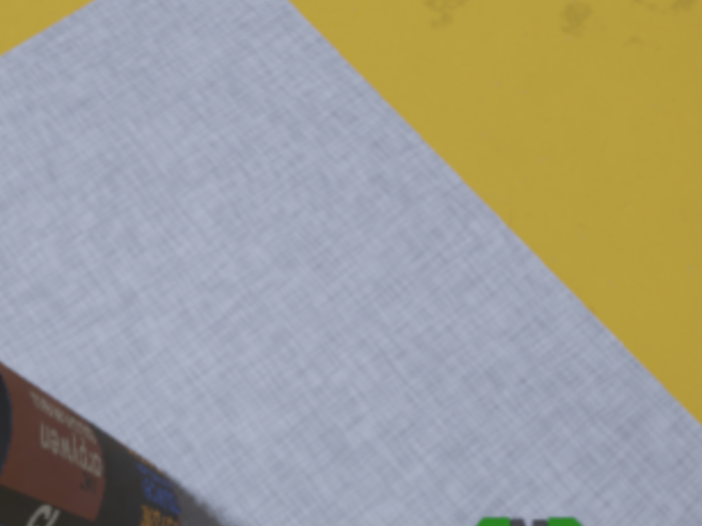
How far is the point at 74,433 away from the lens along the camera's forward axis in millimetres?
231

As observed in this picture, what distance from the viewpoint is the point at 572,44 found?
0.38 metres

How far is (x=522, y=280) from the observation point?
0.34 meters

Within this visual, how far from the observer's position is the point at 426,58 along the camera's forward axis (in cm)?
38.6

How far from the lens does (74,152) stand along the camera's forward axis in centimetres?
38.3

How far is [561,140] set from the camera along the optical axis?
36.2 cm
